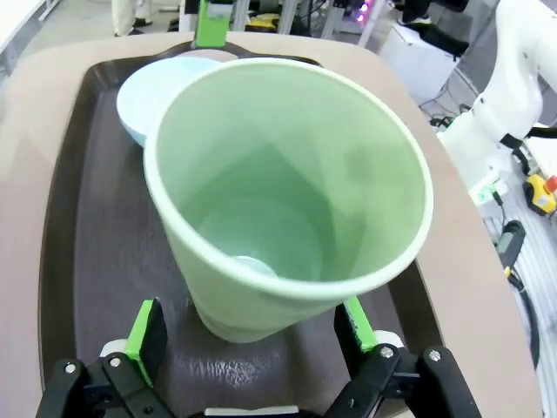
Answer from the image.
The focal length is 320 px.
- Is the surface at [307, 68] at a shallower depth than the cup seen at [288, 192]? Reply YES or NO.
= YES.
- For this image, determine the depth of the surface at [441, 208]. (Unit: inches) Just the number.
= 12.7
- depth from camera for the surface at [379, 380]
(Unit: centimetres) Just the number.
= 8.2
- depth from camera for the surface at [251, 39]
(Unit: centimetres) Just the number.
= 42.6
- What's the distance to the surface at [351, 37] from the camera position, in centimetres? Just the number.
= 235.7
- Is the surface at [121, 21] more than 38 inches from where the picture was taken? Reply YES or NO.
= YES.
